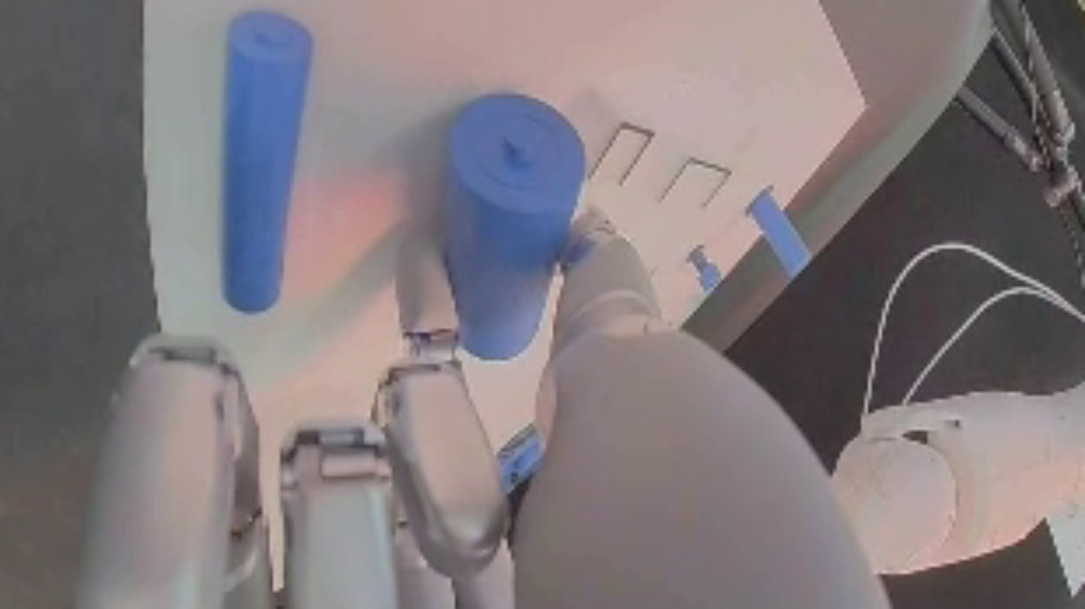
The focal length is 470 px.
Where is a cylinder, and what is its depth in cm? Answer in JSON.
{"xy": [267, 64], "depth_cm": 5.8}
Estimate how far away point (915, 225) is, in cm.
57.0
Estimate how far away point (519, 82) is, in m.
0.108
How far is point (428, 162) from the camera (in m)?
0.111
